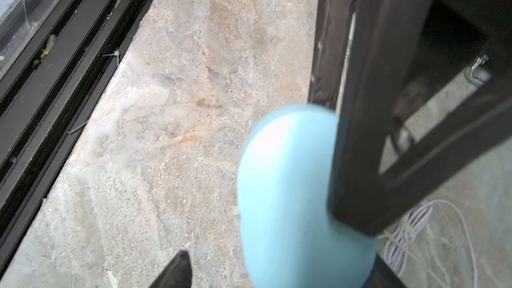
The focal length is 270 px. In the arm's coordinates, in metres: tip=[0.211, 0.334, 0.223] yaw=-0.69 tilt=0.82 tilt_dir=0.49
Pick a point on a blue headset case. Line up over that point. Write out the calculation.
Blue headset case: pixel (292, 205)
Where the gripper would land: (270, 263)
Gap right in the image ~ -0.006 m, ignoring height (the point only appears right of the landing spot because of the viewpoint)
Gap up in the image ~ 0.020 m
Image right, in the arm's axes = (cos(yaw), sin(yaw)) = (cos(-0.69), sin(-0.69)) = (0.771, -0.637)
Image up, in the arm's axes = (-sin(yaw), cos(yaw)) = (0.637, 0.771)
Move = gap right * image right + gap up * image up = -0.006 * (0.771, -0.637) + 0.020 * (0.637, 0.771) = (0.008, 0.019) m
Target = tip + move = (0.211, 0.334) + (0.008, 0.019) = (0.219, 0.353) m
Length of the move = sqrt(0.008**2 + 0.019**2) = 0.021 m
Lined up before the move (within 0.02 m)? 0.021 >= 0.02, so no
